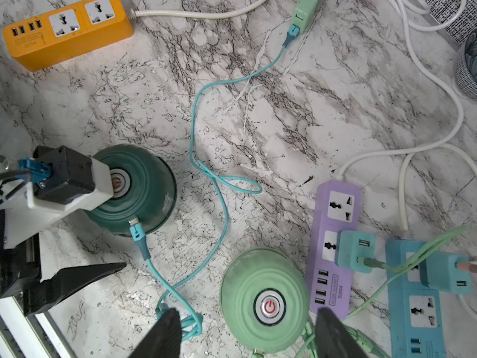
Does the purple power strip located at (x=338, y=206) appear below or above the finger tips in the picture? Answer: Above
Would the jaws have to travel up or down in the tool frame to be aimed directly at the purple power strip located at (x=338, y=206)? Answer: Down
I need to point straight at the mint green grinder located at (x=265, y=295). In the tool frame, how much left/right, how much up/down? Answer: Right 12 mm, down 99 mm
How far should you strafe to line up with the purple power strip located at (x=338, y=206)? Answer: Right 117 mm
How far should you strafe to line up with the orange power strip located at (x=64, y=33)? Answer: Left 262 mm
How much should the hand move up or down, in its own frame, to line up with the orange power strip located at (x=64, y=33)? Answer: Up 103 mm
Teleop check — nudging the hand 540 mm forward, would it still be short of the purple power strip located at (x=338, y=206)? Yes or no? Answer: No
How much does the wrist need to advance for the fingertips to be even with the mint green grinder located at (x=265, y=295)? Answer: 98 mm
